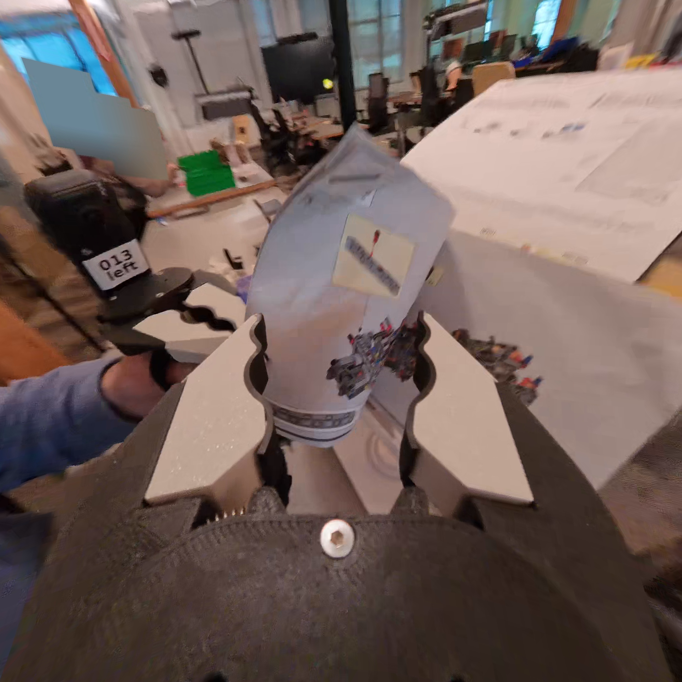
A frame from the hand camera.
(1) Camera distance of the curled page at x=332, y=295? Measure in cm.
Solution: Around 15.8 centimeters.
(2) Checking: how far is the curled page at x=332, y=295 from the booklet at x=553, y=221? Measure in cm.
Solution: Around 20.1 centimeters.
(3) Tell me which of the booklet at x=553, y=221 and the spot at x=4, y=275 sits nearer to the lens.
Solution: The booklet at x=553, y=221.
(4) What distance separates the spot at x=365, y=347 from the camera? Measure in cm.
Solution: Around 17.7 centimeters.
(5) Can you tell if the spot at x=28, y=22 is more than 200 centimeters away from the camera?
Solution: Yep.
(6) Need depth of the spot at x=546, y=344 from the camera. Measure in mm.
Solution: Around 206 millimeters.
